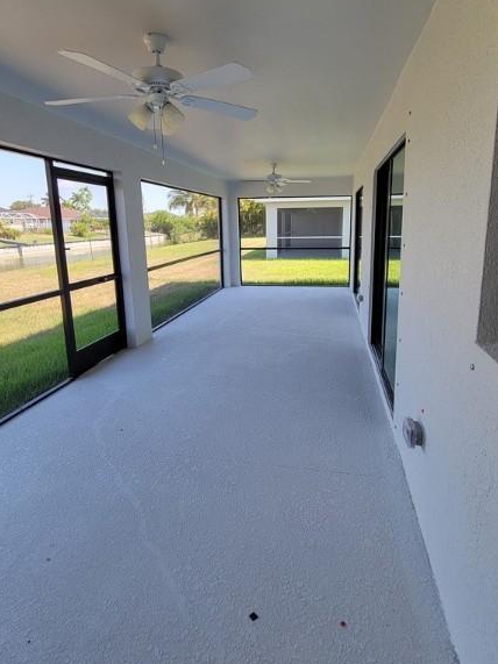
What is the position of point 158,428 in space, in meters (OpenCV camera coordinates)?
(-0.68, 0.70, 2.76)

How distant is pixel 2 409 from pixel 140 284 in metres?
1.98

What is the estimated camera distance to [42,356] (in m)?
3.76

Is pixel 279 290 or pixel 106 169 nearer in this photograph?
pixel 106 169

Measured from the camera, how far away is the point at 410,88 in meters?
1.87

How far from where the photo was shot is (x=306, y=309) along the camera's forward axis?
5819mm

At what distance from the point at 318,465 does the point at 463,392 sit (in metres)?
1.27

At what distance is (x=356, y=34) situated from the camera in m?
1.60

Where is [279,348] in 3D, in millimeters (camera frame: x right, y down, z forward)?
(395, 151, 4237)

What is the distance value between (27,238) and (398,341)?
11.9 feet

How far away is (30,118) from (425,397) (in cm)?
349

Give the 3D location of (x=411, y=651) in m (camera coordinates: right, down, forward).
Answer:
(0.59, 1.13, 1.37)

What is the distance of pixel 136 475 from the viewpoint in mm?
2299

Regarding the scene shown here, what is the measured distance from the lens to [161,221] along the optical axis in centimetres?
588

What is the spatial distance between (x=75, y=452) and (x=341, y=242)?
9832mm

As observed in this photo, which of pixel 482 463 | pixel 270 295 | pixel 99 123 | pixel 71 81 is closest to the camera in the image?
pixel 482 463

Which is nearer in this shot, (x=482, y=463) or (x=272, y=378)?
(x=482, y=463)

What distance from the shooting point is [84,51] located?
5.85 ft

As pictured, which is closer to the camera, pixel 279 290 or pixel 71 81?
pixel 71 81

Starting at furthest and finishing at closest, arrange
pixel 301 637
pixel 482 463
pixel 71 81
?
pixel 71 81 > pixel 301 637 > pixel 482 463

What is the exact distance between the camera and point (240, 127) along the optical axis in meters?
3.19

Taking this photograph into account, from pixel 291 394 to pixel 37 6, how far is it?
3.00 meters

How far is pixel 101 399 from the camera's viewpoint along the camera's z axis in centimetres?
323
